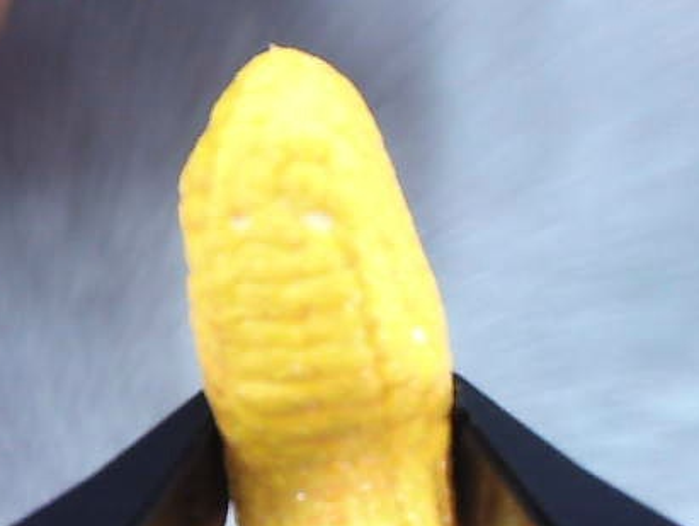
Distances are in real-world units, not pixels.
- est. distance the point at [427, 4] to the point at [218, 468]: 0.131 m.
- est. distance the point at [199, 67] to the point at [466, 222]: 0.080 m.
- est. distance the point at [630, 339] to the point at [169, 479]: 0.164 m.
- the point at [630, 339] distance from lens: 0.226 m.
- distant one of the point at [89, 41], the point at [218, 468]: The point at [89, 41].
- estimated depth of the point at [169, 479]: 0.099 m.
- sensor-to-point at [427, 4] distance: 0.196 m.
